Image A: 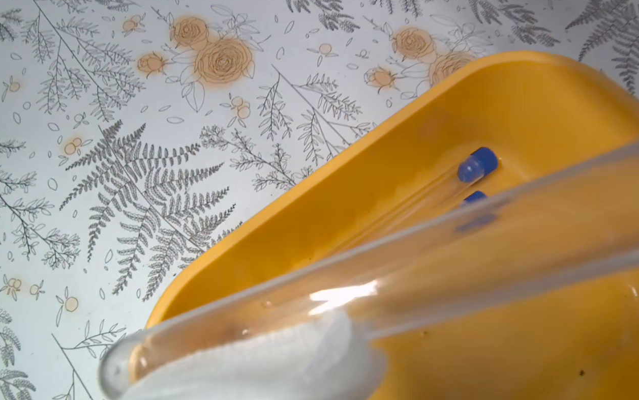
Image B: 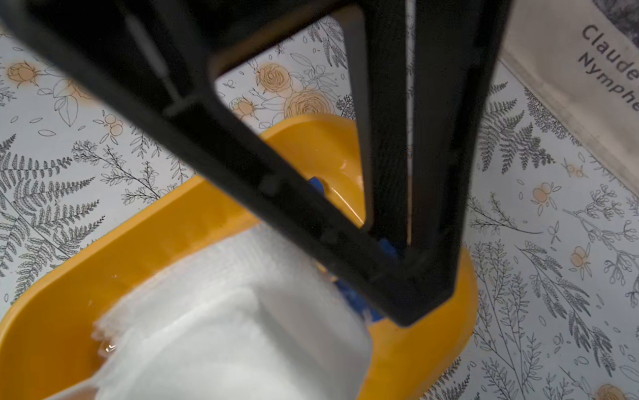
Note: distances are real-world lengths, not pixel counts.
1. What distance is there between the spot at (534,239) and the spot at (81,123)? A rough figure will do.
About 38 centimeters.
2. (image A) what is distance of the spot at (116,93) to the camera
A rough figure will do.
About 26 centimeters.
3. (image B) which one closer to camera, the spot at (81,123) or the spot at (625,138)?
The spot at (81,123).
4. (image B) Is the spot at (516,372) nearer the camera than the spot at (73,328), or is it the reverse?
The spot at (73,328).
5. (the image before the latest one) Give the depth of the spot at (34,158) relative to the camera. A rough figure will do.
About 24 centimeters.
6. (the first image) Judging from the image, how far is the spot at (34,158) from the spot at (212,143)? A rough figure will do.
About 13 centimeters.
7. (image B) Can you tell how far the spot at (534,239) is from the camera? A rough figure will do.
About 29 centimeters.
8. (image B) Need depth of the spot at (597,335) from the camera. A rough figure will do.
About 27 centimeters.
